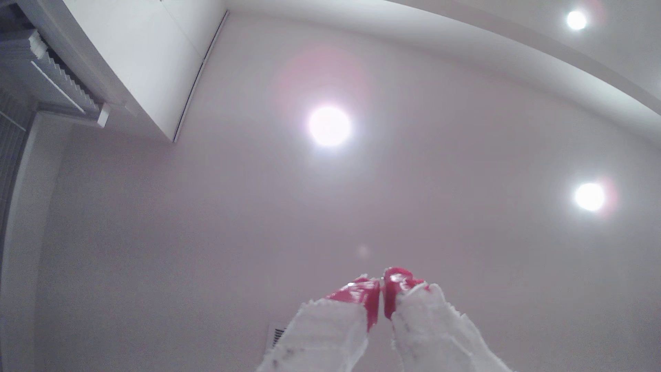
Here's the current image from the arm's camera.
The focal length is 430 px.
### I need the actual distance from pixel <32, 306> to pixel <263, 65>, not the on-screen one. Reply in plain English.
Estimated: 89.2 centimetres.

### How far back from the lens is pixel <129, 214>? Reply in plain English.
About 84.8 centimetres from the camera.

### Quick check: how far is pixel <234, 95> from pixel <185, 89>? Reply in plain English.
Best guess: 12.7 centimetres.

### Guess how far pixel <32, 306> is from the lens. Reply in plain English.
The camera is 75.5 centimetres from pixel <32, 306>.

